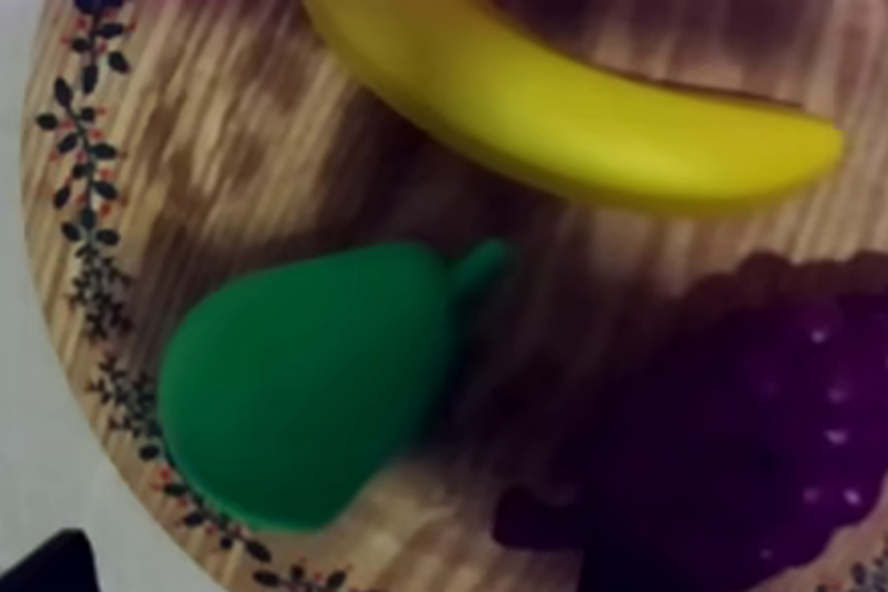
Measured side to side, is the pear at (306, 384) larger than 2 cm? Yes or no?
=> yes
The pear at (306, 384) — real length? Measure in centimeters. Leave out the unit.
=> 7.8
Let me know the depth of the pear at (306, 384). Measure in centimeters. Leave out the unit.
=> 17.0
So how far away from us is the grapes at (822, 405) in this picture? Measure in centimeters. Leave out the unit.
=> 14.4
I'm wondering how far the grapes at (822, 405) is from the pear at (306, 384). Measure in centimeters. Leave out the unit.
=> 11.1
